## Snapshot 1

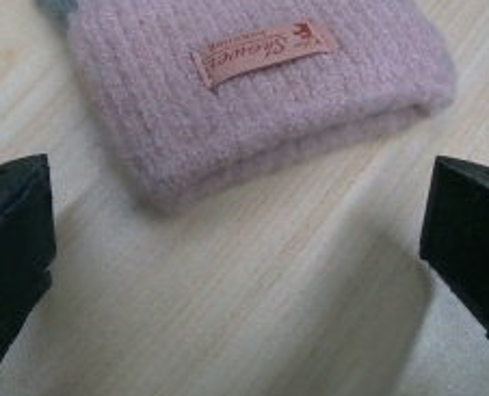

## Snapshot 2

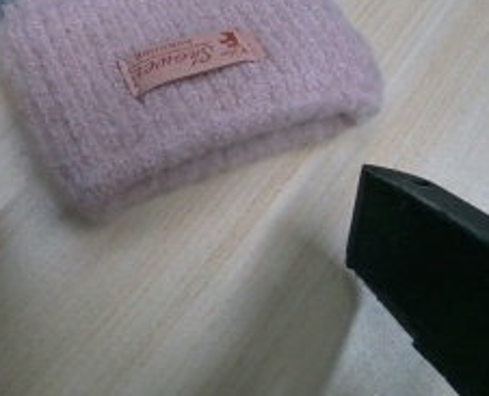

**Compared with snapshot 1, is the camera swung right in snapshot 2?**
yes

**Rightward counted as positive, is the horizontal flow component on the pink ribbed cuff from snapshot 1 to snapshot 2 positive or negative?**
negative

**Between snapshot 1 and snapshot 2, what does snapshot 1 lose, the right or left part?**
right

